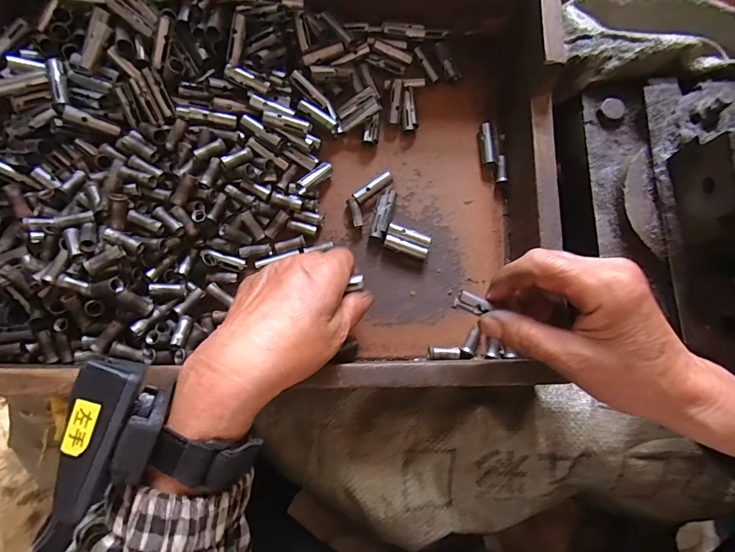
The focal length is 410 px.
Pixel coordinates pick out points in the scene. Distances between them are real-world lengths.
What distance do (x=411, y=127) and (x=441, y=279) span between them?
0.445 feet

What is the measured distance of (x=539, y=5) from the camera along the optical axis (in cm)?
30.9

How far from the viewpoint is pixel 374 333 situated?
340 millimetres

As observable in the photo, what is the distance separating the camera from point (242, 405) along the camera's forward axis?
213 mm

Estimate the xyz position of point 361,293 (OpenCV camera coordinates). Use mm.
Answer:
(-5, 13, 300)

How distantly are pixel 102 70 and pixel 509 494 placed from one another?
45.7cm

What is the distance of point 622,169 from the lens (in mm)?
332

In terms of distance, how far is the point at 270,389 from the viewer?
8.81 inches

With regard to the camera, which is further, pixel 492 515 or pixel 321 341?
pixel 492 515

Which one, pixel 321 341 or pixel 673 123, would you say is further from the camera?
pixel 673 123

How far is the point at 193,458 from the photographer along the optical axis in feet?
0.665

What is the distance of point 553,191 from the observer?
12.21 inches

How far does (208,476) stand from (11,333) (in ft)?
0.715

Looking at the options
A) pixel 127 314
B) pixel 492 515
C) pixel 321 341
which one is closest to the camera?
pixel 321 341

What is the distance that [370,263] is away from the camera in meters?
0.350

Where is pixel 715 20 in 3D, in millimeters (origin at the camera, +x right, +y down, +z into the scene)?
(285, -209, 337)

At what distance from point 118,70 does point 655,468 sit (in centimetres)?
53.0

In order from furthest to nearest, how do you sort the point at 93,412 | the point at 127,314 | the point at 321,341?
the point at 127,314, the point at 321,341, the point at 93,412

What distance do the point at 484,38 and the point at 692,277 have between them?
0.266 metres

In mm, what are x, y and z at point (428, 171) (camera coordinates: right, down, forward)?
(54, -92, 365)

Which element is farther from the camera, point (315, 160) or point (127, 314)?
point (315, 160)

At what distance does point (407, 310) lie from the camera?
1.128ft

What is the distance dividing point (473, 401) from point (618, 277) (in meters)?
0.169
